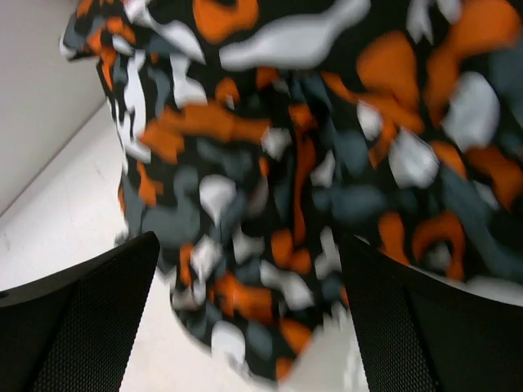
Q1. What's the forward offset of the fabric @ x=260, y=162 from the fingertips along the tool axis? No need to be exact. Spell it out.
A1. Five centimetres

